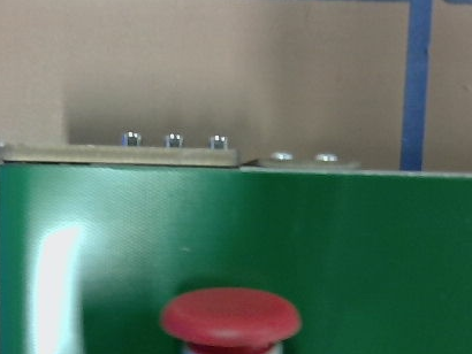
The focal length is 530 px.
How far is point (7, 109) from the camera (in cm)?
23.8
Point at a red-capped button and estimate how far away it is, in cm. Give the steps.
Pixel: (219, 316)
Opposite edges: (161, 317), (299, 317)
Span in the image = 299 - 161 = 138 px
Physical span ~ 4.1 cm
Distance = focal length * physical span / span in the image = 530 * 4.1 / 138 = 15.7 cm
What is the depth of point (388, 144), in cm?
24.1
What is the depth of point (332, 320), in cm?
18.1
